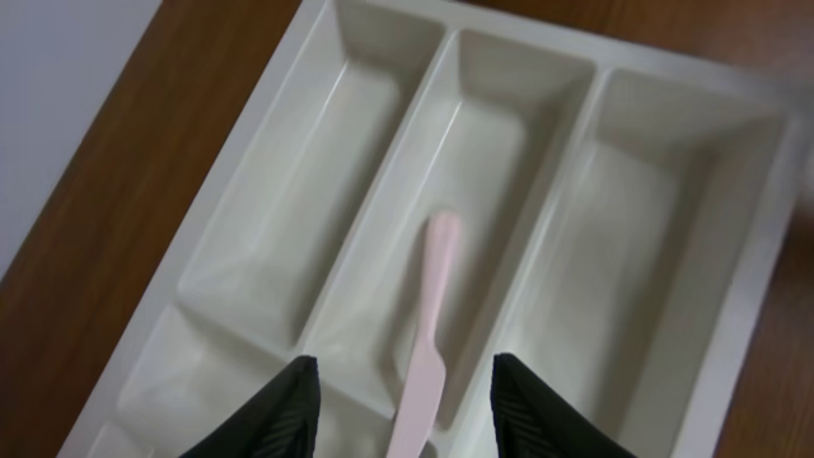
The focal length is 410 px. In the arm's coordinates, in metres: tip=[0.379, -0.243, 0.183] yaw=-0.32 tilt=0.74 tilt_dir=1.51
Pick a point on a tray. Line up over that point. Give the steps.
Tray: pixel (608, 152)
Going straight down, the gripper lands at: (468, 353)
Gap right in the picture ~ 0.099 m
Gap up in the picture ~ 0.135 m
Picture right, in the arm's axes = (cos(yaw), sin(yaw)) = (cos(-0.32), sin(-0.32)) = (0.949, -0.315)
Picture up, in the arm's axes = (-sin(yaw), cos(yaw)) = (0.315, 0.949)
Move = gap right * picture right + gap up * picture up = 0.099 * (0.949, -0.315) + 0.135 * (0.315, 0.949) = (0.136, 0.097) m
Target = tip + move = (0.379, -0.243) + (0.136, 0.097) = (0.515, -0.146) m
Length of the move = sqrt(0.136**2 + 0.097**2) = 0.167 m
Lined up before the move (within 0.02 m)? 0.167 >= 0.02, so no
